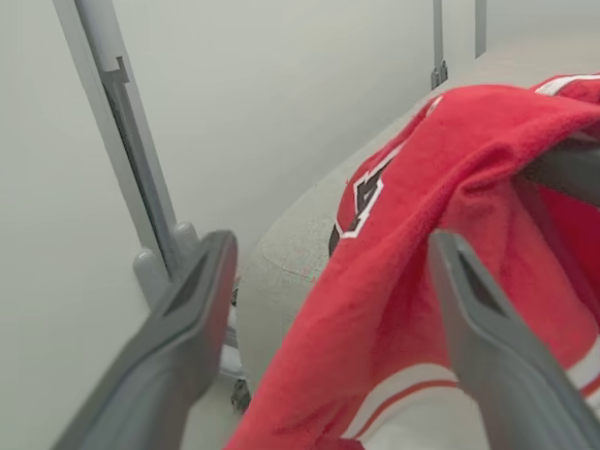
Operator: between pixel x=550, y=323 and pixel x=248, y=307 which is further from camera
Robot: pixel x=248, y=307
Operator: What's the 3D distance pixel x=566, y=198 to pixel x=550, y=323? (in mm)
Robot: 38 mm
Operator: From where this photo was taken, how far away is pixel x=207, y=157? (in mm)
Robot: 816 mm
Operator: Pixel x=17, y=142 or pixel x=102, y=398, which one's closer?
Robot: pixel x=102, y=398
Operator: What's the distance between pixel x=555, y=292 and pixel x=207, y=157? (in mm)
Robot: 727 mm
